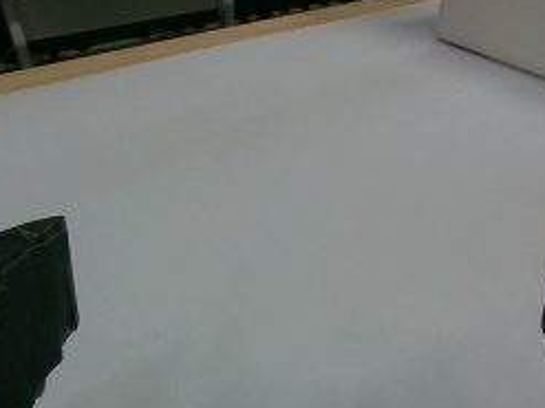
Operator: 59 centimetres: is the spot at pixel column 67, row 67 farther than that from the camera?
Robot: no
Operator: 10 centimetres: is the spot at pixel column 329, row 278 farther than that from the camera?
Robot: yes
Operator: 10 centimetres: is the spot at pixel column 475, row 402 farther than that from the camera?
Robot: yes
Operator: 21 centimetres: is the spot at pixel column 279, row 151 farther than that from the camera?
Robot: yes
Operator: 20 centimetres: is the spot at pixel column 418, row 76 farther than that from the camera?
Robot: yes
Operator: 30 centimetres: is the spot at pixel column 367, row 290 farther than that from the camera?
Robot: no
